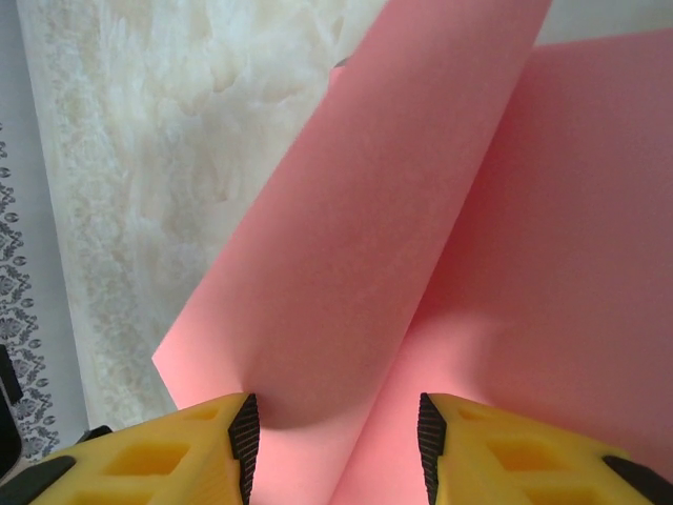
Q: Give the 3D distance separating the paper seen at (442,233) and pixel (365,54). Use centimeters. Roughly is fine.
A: approx 4 cm
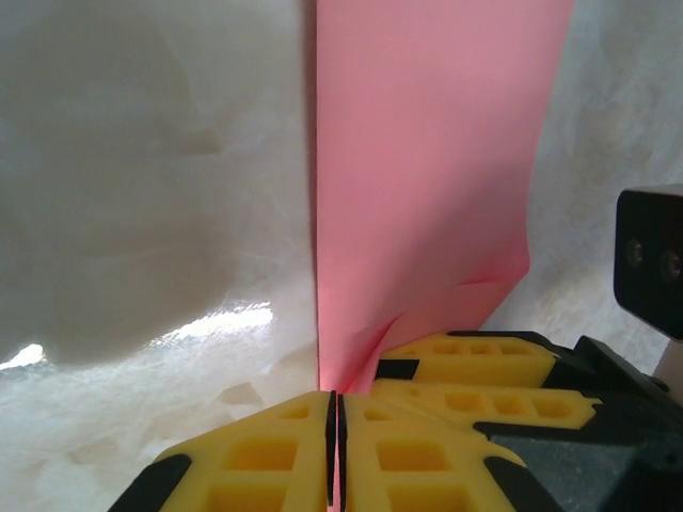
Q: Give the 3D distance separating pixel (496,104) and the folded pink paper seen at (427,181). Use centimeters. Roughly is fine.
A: approx 3 cm
